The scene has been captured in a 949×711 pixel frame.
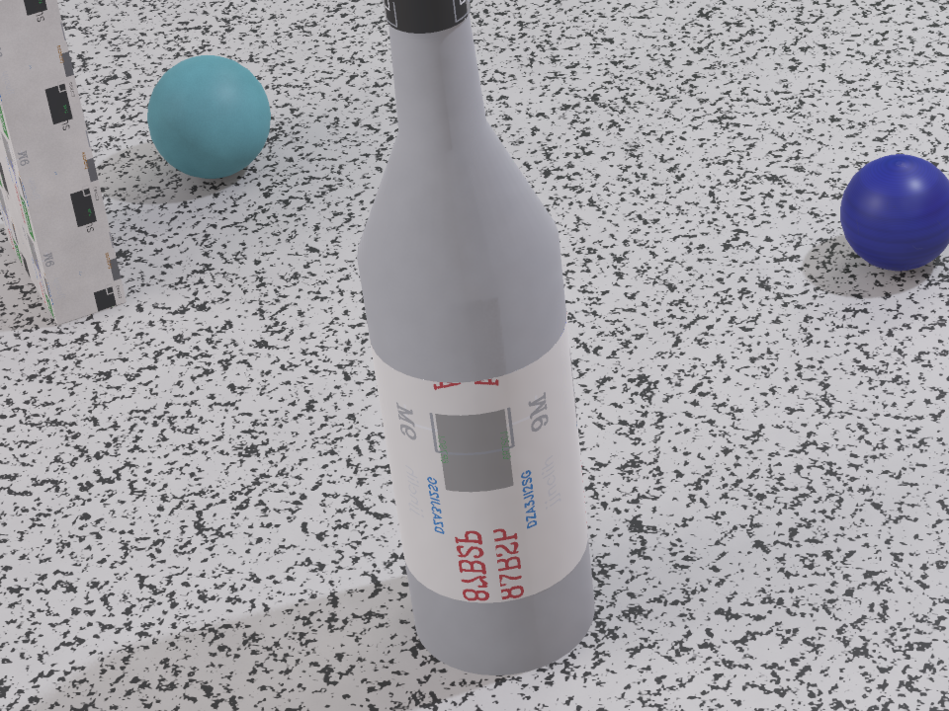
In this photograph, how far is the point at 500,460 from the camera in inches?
35.60

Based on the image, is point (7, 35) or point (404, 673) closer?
point (404, 673)

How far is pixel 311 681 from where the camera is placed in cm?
97.8

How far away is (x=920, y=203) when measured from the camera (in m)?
1.13

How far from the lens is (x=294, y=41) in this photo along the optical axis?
142.3cm

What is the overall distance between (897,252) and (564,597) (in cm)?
28.6

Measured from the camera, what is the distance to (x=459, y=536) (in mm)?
928

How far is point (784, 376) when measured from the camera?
1.11 m

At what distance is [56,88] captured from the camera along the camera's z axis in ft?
3.73

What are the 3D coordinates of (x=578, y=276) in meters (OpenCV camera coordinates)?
(0.052, -0.039, 1.194)

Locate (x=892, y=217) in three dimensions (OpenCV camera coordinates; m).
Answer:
(0.199, -0.066, 1.133)

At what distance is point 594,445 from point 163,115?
0.33 meters

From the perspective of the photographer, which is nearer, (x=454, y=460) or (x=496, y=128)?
(x=454, y=460)

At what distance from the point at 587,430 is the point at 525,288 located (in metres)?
0.24

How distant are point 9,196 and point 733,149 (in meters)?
0.38

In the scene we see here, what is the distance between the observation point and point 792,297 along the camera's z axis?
1.16 m

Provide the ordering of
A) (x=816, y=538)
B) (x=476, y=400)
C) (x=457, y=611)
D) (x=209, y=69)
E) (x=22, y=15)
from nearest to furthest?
(x=476, y=400)
(x=457, y=611)
(x=816, y=538)
(x=22, y=15)
(x=209, y=69)
